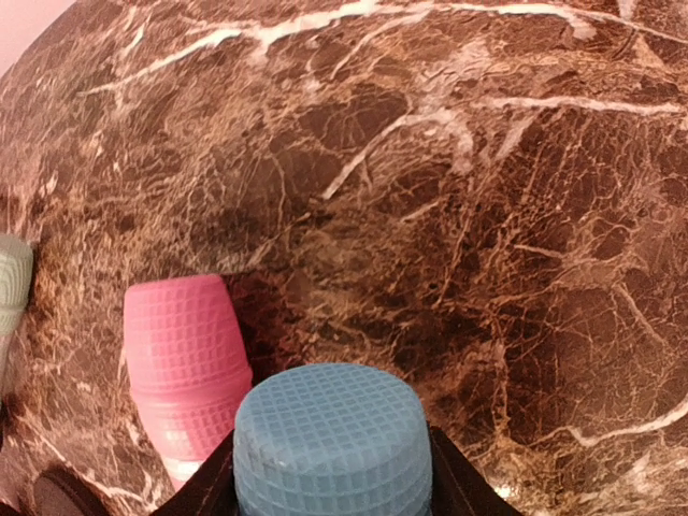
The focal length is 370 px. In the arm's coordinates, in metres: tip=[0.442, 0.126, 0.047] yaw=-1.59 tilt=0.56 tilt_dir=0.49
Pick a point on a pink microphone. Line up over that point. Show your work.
Pink microphone: pixel (189, 370)
Going straight down, the gripper lands at: (335, 446)
Gap right in the picture ≈ -0.043 m
Gap up in the picture ≈ 0.019 m
Picture right, in the arm's axes = (cos(yaw), sin(yaw)) = (cos(-1.59), sin(-1.59)) = (-0.019, -1.000)
Picture up, in the arm's axes = (-sin(yaw), cos(yaw)) = (1.000, -0.019)
Move = gap right × picture right + gap up × picture up = -0.043 × (-0.019, -1.000) + 0.019 × (1.000, -0.019) = (0.020, 0.043) m
Goal = tip + move = (0.442, 0.126) + (0.020, 0.043) = (0.462, 0.169) m
Length of the move = √(0.020² + 0.043²) = 0.047 m
Lined up before the move (within 0.02 m)? 0.047 ≥ 0.02, so no
